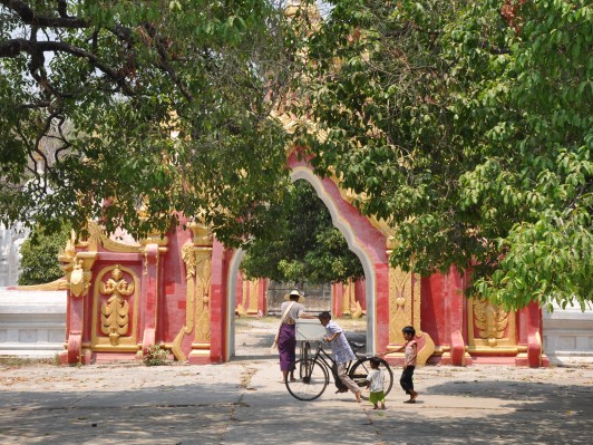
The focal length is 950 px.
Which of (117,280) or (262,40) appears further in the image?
(117,280)

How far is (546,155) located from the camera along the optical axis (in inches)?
340

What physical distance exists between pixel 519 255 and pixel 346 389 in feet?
21.5

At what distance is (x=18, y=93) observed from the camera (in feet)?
42.0

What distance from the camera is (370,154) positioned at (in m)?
11.0

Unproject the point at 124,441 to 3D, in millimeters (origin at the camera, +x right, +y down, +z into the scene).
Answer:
(-1818, 2306, 10016)

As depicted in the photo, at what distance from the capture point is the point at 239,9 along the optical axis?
8992 millimetres

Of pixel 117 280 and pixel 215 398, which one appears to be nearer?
pixel 215 398

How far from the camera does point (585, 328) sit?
19.8m

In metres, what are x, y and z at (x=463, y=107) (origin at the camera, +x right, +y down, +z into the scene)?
(1.89, -1.30, 10.75)

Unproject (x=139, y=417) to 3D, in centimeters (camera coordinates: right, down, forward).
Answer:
(-194, 242, 1178)

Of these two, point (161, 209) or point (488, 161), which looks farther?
point (161, 209)

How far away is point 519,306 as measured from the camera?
8.05 meters

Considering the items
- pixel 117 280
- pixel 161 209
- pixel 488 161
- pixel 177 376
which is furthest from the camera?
pixel 117 280

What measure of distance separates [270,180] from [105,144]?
2.67m

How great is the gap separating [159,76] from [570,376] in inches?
398

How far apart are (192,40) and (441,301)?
10.9 metres

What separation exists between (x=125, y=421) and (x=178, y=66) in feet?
14.1

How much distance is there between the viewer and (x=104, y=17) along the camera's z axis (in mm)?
8719

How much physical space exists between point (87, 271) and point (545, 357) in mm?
9528

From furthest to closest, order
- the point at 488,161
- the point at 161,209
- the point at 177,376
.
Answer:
the point at 177,376 > the point at 161,209 > the point at 488,161

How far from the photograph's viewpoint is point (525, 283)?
7703 millimetres

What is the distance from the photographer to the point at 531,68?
28.2ft
